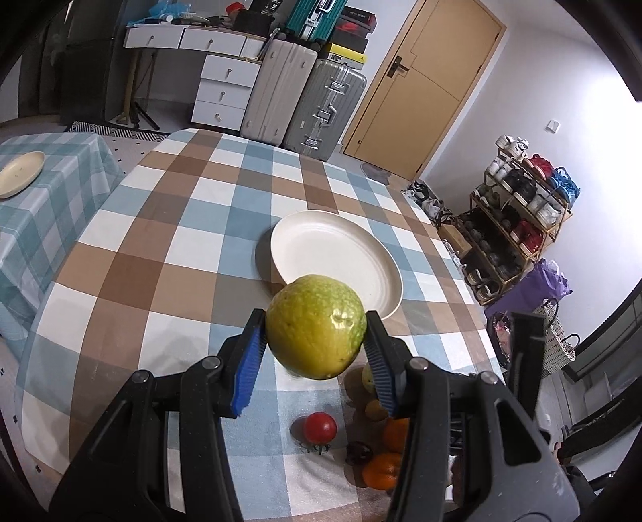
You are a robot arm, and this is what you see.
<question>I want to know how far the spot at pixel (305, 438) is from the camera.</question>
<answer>Maybe 19.6 cm.</answer>
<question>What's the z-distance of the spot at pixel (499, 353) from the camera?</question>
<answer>The camera is 72.9 cm from the spot at pixel (499, 353).</answer>
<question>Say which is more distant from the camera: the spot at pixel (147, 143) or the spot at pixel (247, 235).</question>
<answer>The spot at pixel (147, 143) lies farther out.</answer>
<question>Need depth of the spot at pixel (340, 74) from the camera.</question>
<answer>137.9 cm from the camera.</answer>
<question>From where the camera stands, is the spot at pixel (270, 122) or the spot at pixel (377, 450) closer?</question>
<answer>That's the spot at pixel (377, 450).</answer>
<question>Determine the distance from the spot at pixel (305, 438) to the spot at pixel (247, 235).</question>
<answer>Roughly 28.7 cm.</answer>
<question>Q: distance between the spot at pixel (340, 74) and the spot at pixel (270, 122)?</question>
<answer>It comes to 60.6 cm.</answer>
